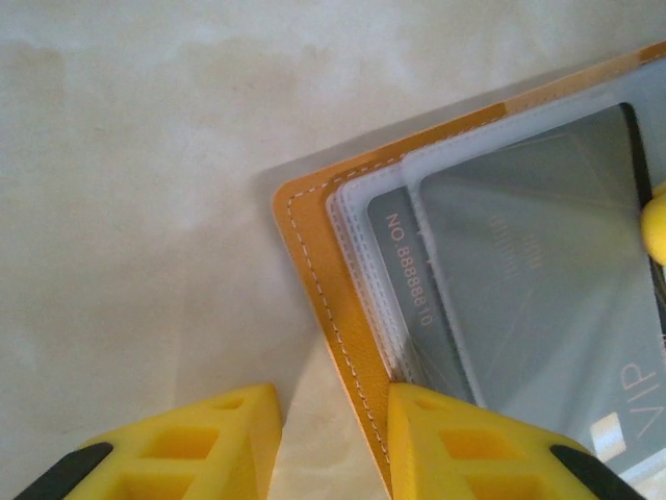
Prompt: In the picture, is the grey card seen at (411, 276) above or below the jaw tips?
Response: Above.

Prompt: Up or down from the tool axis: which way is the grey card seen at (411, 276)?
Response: Up.

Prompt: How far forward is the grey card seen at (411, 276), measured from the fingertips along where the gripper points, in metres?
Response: 0.011 metres.

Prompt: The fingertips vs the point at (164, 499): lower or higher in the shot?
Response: Higher.

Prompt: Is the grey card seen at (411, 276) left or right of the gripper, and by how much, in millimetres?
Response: Right by 18 millimetres.

